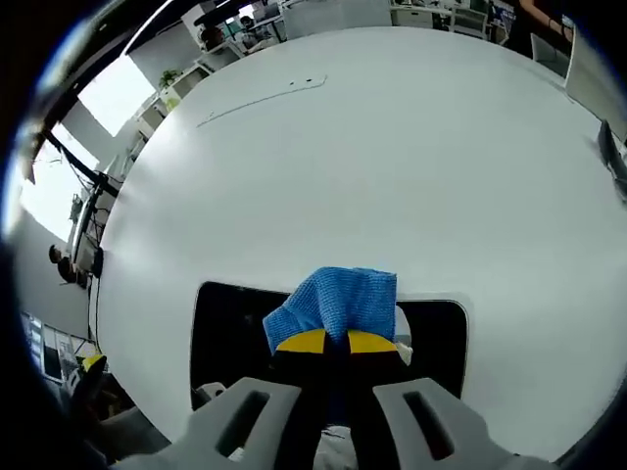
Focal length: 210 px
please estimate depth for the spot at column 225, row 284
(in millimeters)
I'd estimate 168mm.

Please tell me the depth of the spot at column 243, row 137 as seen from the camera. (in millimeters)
259mm or so.

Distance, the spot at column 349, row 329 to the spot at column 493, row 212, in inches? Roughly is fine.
Around 6in, point to point.

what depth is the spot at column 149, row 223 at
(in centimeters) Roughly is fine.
26cm, roughly.

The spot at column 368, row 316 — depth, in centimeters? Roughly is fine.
Maybe 11cm.

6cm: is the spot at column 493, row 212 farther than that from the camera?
yes

